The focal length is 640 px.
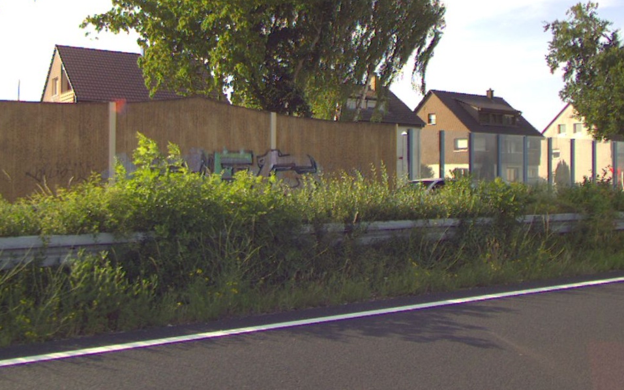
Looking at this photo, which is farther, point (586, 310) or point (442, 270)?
point (442, 270)

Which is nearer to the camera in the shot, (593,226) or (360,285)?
(360,285)

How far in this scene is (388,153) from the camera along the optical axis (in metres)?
26.3

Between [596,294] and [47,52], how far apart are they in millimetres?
42609

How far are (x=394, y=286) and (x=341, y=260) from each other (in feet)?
2.48

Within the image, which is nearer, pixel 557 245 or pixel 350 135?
pixel 557 245

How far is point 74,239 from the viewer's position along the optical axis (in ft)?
20.6

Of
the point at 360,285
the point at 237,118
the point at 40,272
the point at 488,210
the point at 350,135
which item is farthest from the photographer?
the point at 350,135

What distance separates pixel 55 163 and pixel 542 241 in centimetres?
1327

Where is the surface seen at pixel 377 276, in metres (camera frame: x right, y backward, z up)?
(0.80, -8.33, -0.98)

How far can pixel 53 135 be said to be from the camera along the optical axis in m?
17.9

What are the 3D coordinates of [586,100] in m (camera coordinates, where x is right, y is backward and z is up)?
(18.58, -47.04, 6.29)

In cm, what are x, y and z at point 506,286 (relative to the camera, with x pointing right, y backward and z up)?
(228, -818, -104)

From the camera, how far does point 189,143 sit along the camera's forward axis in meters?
20.8

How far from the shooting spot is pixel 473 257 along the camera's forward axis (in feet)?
29.4

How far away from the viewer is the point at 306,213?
8.12 m

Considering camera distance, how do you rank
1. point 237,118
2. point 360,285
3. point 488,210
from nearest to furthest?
point 360,285
point 488,210
point 237,118

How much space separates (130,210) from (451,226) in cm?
493

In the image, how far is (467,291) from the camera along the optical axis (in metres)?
7.74

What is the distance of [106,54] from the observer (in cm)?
4386

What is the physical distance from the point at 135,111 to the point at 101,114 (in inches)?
46.1

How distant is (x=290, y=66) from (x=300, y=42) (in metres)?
2.87

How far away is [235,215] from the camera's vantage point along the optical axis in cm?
744
